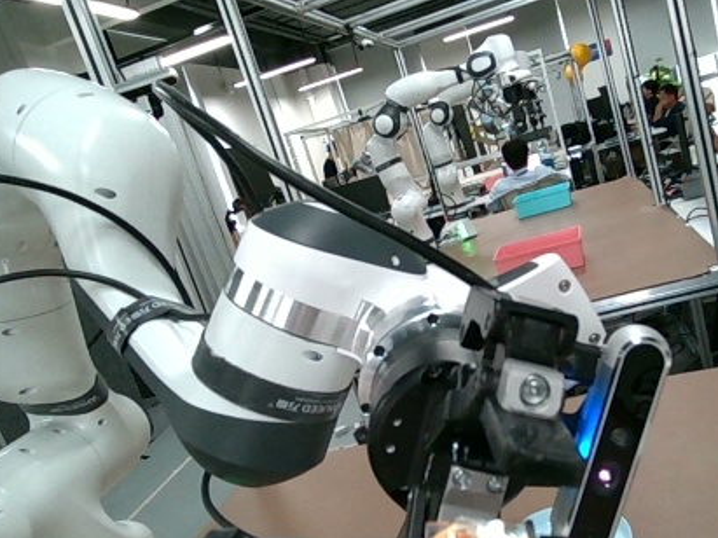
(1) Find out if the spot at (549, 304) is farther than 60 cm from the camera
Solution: Nope.
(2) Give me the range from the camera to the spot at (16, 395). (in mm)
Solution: About 713 mm.
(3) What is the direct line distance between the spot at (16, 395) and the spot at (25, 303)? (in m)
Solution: About 0.112 m.
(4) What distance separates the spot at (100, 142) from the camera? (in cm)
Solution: About 48.5 cm.
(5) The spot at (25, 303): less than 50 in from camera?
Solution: Yep.
